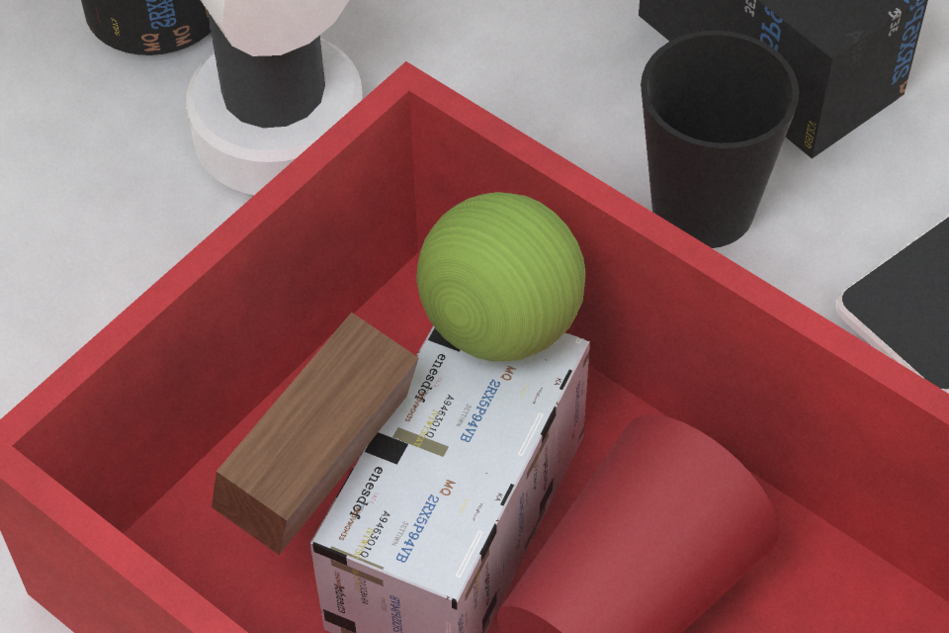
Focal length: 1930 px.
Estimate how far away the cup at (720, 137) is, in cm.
91.8
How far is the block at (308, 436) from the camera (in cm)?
75.8
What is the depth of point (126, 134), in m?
0.994
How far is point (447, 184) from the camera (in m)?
0.881
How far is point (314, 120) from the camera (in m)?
0.952
